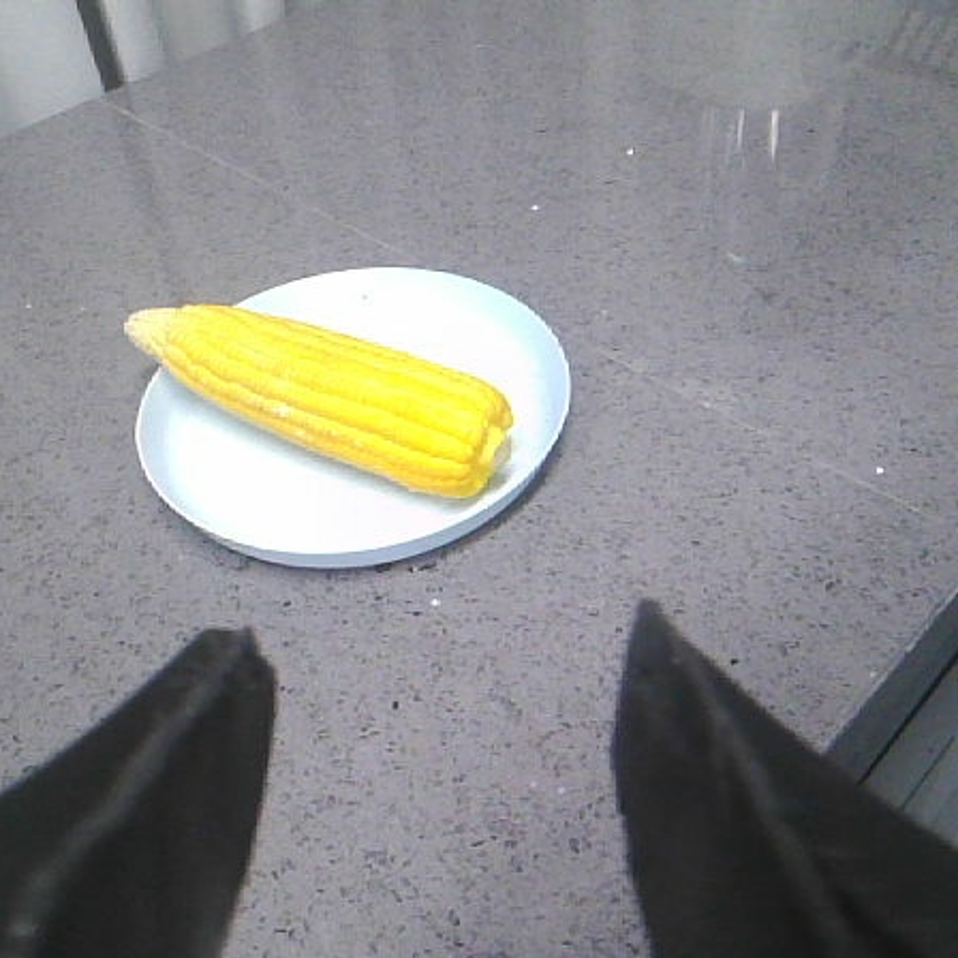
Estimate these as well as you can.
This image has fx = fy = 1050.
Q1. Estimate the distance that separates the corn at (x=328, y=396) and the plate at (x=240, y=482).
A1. 5.7 cm

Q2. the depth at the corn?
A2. 40.6 cm

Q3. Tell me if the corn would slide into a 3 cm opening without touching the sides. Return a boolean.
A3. false

